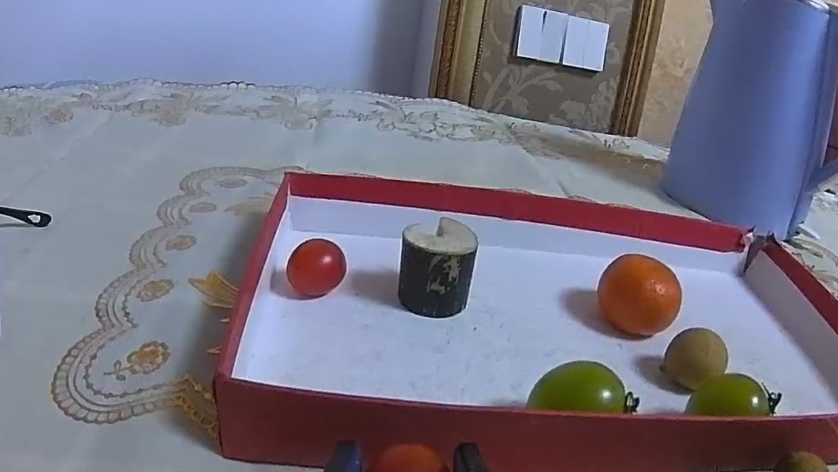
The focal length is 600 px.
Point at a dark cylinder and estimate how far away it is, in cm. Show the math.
Pixel: (437, 270)
Endpoints: (430, 318), (443, 217)
Span in pixels = √((443 - 430)² + (318 - 217)²) = 102 px
Actual span ≈ 4.8 cm
Depth = focal length × actual span / span in pixels = 600 × 4.8 / 102 = 28.2 cm
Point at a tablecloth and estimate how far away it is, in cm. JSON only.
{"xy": [107, 188], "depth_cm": 36.5}
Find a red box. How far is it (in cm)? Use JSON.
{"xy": [556, 437], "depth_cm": 18.2}
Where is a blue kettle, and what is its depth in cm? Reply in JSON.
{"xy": [768, 99], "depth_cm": 42.6}
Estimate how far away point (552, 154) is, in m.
0.57
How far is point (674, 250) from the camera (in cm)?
36.3
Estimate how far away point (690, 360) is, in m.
0.25
